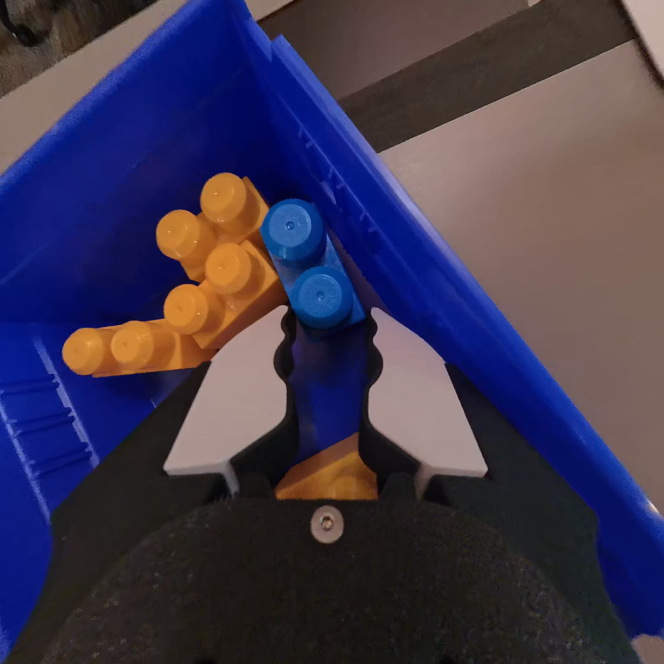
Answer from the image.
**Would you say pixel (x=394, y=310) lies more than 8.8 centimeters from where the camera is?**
Yes

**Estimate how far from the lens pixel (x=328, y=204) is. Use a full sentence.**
Seen from the camera, pixel (x=328, y=204) lies at a depth of 15.2 centimeters.

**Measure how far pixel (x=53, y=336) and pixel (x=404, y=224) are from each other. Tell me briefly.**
Straight-line distance, pixel (x=53, y=336) to pixel (x=404, y=224): 22.4 centimeters.

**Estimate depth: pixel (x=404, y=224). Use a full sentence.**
Pixel (x=404, y=224) appears at a camera distance of 8.9 centimeters.

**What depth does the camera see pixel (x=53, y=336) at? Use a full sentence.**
Pixel (x=53, y=336) is at a depth of 17.9 centimeters.

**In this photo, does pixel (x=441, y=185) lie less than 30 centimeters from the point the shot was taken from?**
Yes

